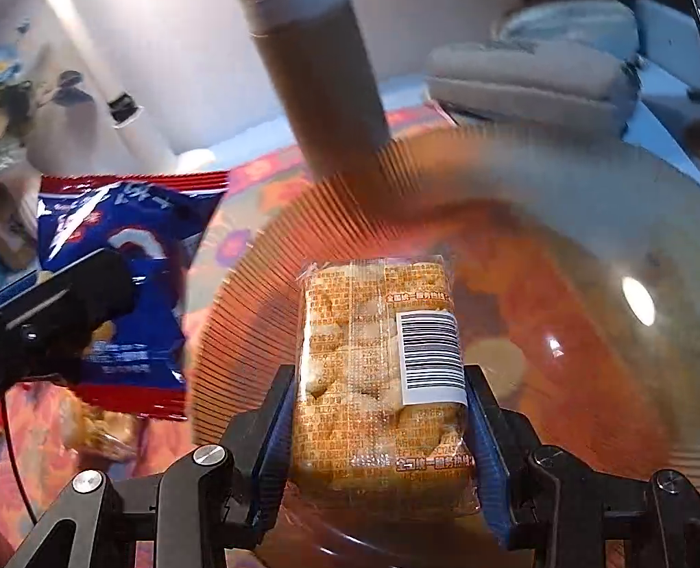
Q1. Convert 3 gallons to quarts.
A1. 3 gallons is 12 quarts.

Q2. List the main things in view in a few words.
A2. Gripper, wrapped snack, blue packet, clear bowl, brownish cylinder, grey case, patterned cloth

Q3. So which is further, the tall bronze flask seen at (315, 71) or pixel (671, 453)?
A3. the tall bronze flask seen at (315, 71)

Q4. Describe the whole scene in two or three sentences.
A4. A black two-fingered gripper holds a clear-wrapped snack with a barcode label over a ribbed, see-through bowl. A blue and red snack packet is on the left, beside another black gripper-like part, and a colourful patterned cloth covers the surface below. A brownish cylinder and a grey, soft-looking case are towards the back.

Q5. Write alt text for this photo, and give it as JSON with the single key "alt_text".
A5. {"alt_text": "A robot gripper holding a wrapped snack with a barcode above a clear ribbed bowl on a colourful cloth"}

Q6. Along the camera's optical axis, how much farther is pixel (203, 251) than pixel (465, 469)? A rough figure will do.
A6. 0.30 metres

